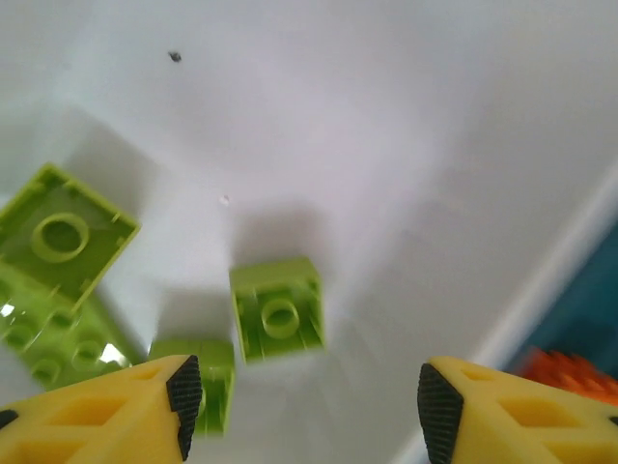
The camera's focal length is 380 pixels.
depth to the small lime green brick at pixel (278, 308) (cm): 13.7
depth to the white tub at pixel (386, 116) (cm): 14.2
depth to the point at (402, 446) (cm): 11.5
depth to the point at (512, 29) (cm): 12.1
depth to the point at (190, 108) (cm): 12.8
depth to the point at (241, 392) (cm): 17.0
distance the white tub at pixel (386, 116) to the small lime green brick at pixel (278, 308) (cm): 8.2
the point at (266, 186) camera depth (cm): 14.2
